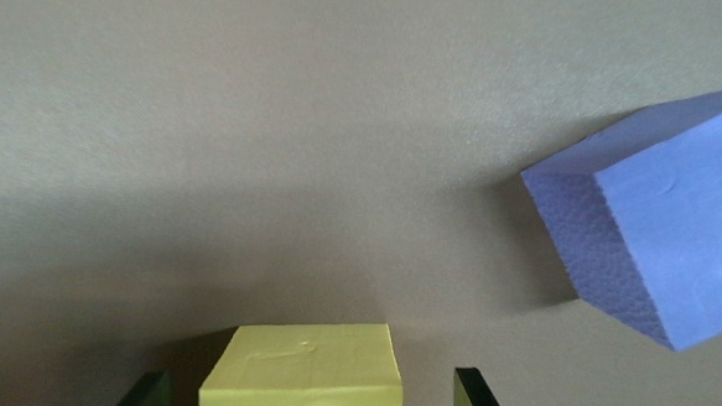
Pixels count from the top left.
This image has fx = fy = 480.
Shift the hand to face the purple block @ [637, 202]: how much over and up or down? Roughly is fine. -> Go 95 millimeters right and 63 millimeters up.
How far are the fingers' ends from the yellow block @ [301, 400]? Roughly is fine. -> That's about 29 millimeters.
At what distance from the camera does the purple block @ [637, 202] appear? Roughly is fine. -> 137 millimeters from the camera.
